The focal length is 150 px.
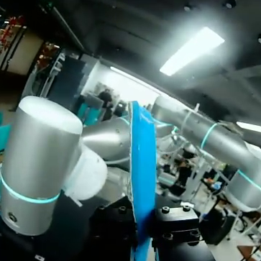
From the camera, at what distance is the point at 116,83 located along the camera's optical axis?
4.697 metres

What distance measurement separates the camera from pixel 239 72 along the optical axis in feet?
7.272

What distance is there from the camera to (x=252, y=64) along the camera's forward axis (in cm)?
175.1

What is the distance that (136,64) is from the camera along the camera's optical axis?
15.157 feet

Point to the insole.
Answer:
(141, 178)

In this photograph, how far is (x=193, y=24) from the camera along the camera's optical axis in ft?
6.593

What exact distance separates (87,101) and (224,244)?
314.4 cm

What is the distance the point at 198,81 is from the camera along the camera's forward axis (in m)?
3.591

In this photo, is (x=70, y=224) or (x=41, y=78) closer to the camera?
(x=70, y=224)

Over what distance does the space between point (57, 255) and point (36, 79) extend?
4328mm

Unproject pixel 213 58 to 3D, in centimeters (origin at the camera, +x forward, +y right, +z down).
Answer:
(251.6, 165.1, -150.4)

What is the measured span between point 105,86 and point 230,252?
5167 millimetres

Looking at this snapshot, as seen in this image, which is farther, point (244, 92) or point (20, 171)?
point (244, 92)

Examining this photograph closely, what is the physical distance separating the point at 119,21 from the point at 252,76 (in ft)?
10.224

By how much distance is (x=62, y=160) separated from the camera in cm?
15.5

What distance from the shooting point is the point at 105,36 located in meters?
3.945

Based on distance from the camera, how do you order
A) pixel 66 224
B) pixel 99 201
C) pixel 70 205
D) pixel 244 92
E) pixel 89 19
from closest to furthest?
pixel 66 224 → pixel 70 205 → pixel 99 201 → pixel 244 92 → pixel 89 19

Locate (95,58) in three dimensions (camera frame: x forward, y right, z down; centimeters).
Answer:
(459.1, -120.8, -242.3)
